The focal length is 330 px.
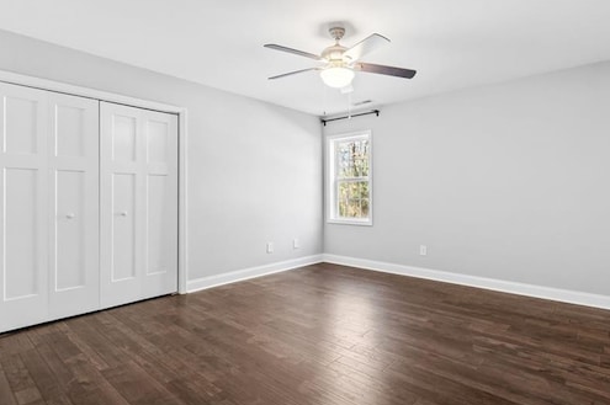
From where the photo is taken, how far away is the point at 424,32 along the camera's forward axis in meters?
2.72

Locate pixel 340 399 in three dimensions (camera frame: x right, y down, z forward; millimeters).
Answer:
(207, 1097, 1845)

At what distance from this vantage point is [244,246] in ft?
15.4

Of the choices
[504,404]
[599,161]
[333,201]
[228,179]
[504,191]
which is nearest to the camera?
[504,404]

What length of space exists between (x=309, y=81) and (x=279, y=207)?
1967mm

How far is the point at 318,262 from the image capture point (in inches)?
225

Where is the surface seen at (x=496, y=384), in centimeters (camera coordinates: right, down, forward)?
(115, 109, 190)

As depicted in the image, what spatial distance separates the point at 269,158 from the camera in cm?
499

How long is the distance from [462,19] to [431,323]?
8.32 feet

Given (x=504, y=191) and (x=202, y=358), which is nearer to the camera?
(x=202, y=358)

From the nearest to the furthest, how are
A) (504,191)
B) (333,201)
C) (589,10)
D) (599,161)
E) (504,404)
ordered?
(504,404), (589,10), (599,161), (504,191), (333,201)

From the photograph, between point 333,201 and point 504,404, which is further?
point 333,201

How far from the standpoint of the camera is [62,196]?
10.7 ft

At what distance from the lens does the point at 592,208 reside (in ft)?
10.5

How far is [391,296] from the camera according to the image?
12.3 feet

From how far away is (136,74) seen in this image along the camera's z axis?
371 cm

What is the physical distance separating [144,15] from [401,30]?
6.59 ft

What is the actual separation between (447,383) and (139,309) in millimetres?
2976

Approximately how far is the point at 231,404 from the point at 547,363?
2.05 metres

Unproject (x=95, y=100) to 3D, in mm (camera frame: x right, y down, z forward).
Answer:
(-2015, -995, 3443)

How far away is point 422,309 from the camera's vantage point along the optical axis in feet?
10.7

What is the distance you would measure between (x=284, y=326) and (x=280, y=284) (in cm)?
139

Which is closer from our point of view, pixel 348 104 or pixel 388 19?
pixel 388 19
